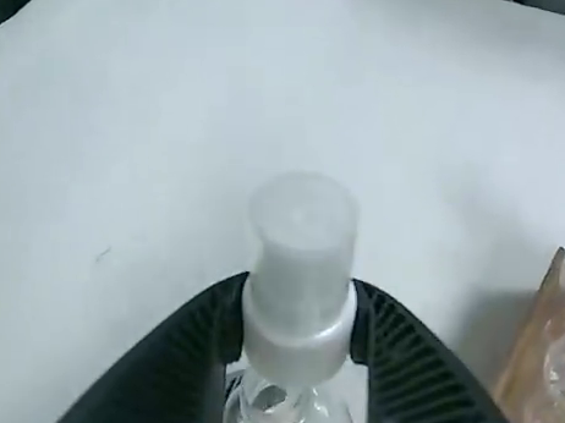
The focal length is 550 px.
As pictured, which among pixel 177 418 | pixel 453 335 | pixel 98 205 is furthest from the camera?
pixel 98 205

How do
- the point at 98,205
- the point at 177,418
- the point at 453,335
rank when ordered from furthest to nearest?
the point at 98,205 > the point at 453,335 > the point at 177,418

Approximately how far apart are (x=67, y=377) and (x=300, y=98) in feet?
0.81

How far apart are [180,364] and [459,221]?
0.890 feet

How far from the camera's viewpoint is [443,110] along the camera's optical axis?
38.4 cm

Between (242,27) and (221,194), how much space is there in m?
0.17

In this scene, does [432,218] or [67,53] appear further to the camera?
[67,53]

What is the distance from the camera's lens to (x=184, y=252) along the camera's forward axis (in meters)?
0.37

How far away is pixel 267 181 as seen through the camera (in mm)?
387

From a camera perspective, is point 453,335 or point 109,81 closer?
point 453,335

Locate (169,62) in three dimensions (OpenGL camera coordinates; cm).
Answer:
(-9.6, 12.7, -47.6)

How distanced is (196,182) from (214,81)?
9.9 cm

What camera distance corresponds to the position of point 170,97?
0.45 metres

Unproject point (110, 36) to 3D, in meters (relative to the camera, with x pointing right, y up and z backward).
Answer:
(-0.156, 0.160, -0.513)

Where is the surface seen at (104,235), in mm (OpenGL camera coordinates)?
(-124, -17, -397)

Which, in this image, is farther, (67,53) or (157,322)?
(67,53)

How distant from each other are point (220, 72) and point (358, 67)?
4.50 inches

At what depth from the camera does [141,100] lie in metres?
0.46

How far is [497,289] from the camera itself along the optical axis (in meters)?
0.31

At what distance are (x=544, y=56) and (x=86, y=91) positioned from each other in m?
0.37

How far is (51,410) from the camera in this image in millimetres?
340

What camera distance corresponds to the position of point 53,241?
0.41 m

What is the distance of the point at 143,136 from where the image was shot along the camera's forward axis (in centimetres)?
43.8
